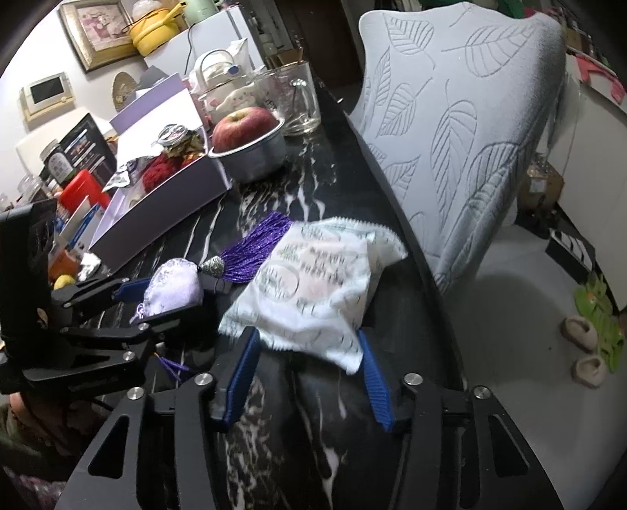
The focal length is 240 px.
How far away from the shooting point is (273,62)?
0.812 meters

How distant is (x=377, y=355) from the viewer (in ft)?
0.301

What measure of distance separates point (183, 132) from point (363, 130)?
363mm

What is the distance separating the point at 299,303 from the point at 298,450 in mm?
84

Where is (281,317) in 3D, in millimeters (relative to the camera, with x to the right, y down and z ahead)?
(-13, 25, 116)

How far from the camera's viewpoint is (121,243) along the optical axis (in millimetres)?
256

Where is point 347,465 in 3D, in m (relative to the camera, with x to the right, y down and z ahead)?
(0.020, 0.103, 0.093)

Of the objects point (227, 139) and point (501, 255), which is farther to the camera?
point (501, 255)

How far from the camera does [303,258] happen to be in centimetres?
13.1

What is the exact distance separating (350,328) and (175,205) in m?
0.267

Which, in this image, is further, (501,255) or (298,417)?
(501,255)

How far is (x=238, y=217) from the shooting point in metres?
0.243

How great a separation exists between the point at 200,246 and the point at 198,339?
10.8 centimetres

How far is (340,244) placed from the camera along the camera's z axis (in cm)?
13.1

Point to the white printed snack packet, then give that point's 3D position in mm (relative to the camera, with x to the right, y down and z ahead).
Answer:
(314, 290), at (3, 11, 120)

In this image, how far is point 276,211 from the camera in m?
0.228

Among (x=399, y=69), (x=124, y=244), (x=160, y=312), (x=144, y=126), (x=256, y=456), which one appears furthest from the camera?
(x=144, y=126)

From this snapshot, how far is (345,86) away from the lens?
2932 mm
